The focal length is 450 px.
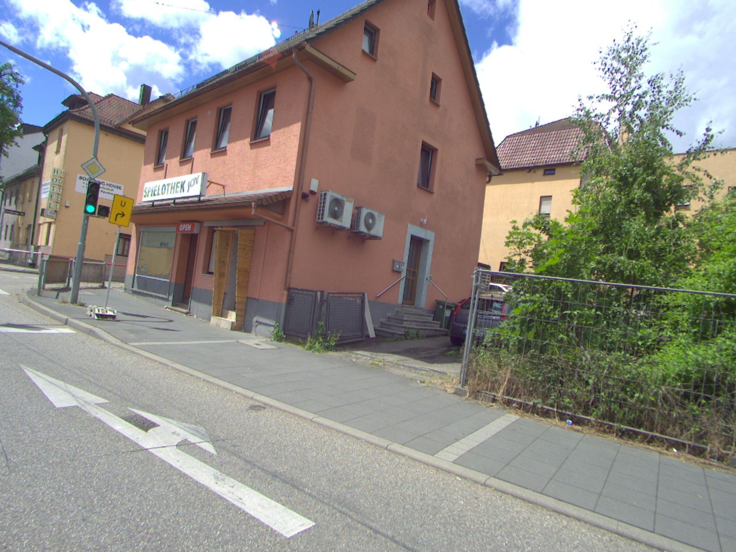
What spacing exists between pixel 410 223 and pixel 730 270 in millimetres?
8705

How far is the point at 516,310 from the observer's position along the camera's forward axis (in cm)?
770

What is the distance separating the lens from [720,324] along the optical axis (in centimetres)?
632

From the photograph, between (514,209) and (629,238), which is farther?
(514,209)

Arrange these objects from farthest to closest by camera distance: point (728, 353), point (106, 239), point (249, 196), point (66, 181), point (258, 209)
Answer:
point (106, 239) → point (66, 181) → point (249, 196) → point (258, 209) → point (728, 353)

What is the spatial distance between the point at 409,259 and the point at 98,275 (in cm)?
1266

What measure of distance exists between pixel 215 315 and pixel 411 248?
241 inches

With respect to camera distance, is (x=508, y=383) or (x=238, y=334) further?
(x=238, y=334)

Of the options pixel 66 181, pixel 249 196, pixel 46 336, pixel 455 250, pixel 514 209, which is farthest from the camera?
pixel 514 209

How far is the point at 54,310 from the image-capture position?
10.2m

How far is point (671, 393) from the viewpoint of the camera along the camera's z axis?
19.2ft

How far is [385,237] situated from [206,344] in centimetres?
615

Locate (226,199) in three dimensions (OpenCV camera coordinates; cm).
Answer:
(-371, -192, 1183)

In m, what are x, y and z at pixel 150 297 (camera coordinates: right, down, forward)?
(-7.51, 0.73, 15.50)

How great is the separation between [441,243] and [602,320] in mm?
7560

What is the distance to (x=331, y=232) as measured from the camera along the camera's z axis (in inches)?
455

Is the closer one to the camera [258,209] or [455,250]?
[258,209]

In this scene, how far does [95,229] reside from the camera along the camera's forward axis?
86.3ft

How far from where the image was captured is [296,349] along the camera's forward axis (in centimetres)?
954

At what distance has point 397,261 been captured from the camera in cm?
1341

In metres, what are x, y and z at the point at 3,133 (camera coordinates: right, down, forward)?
(-23.40, -8.81, 28.97)

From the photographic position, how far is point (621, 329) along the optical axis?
804cm

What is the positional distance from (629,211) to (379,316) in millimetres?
6833
